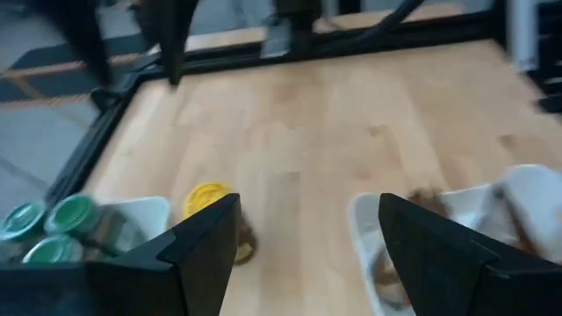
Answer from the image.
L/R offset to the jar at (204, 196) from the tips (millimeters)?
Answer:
86 mm left, approximately.
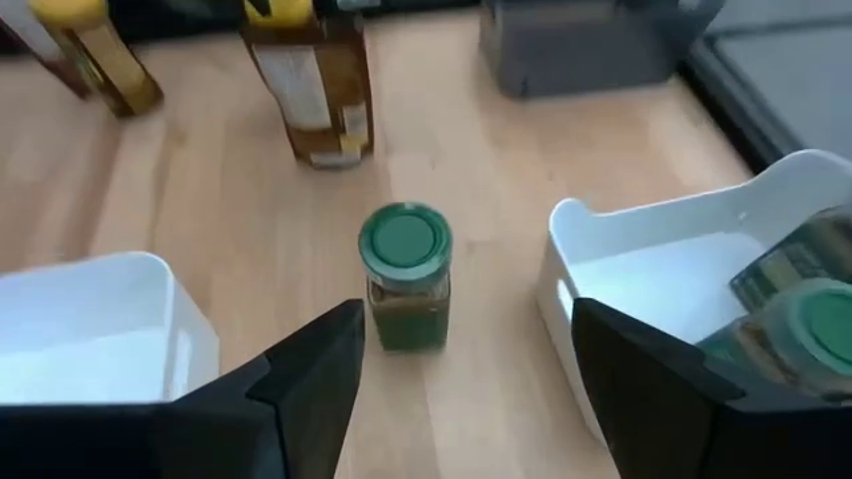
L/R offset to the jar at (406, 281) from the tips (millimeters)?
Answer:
21 mm left, approximately.
